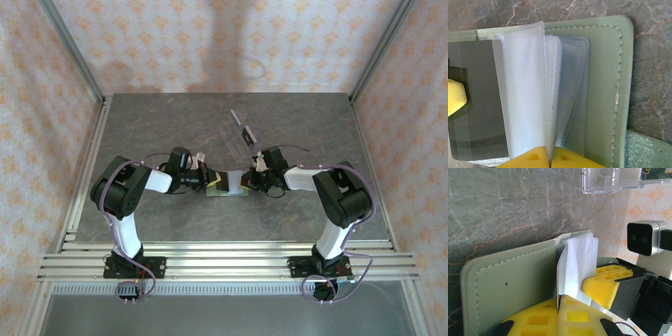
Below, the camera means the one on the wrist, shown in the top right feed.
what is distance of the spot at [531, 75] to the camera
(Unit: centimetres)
Around 9.7 centimetres.

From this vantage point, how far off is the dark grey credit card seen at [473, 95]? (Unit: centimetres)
Around 13.0 centimetres.

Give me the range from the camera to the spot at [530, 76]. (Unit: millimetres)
Around 98 millimetres.

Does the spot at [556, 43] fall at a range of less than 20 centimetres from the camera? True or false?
True.

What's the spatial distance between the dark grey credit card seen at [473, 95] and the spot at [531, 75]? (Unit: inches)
Around 2.2 inches.

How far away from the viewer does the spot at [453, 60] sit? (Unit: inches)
Around 5.2 inches.

